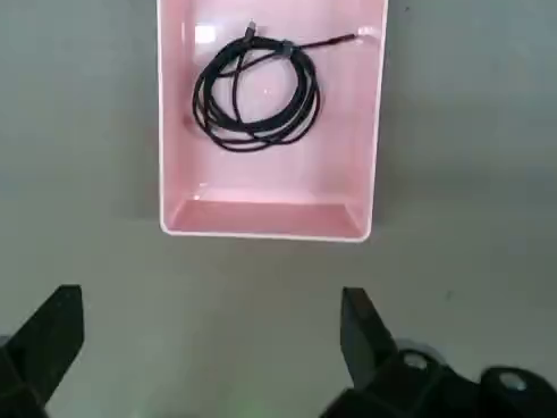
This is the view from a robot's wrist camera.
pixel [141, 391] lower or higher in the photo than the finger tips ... lower
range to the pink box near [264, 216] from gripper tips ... 0.414 m
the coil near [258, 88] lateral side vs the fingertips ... right
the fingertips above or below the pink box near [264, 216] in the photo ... below
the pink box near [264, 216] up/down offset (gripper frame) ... down: 0.084 m
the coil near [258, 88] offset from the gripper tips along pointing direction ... 0.437 m
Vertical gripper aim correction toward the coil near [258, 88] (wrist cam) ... up
